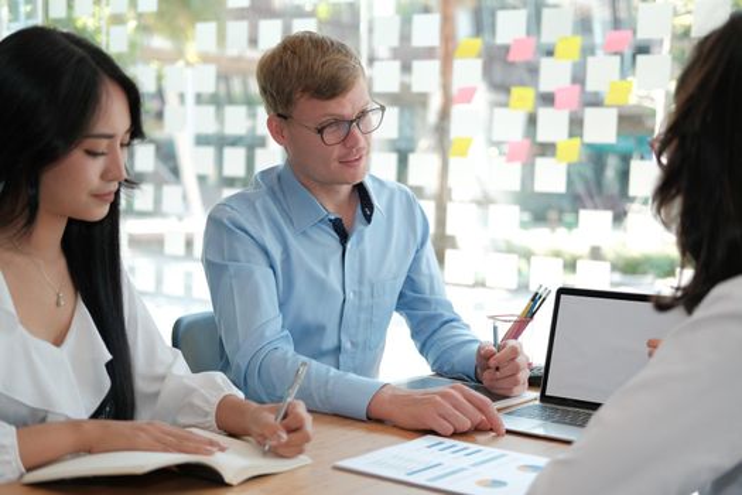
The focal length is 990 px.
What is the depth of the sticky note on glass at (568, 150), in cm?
313.1
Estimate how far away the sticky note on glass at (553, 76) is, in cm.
313.7
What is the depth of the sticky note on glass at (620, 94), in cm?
303.1
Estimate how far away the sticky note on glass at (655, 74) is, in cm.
297.1
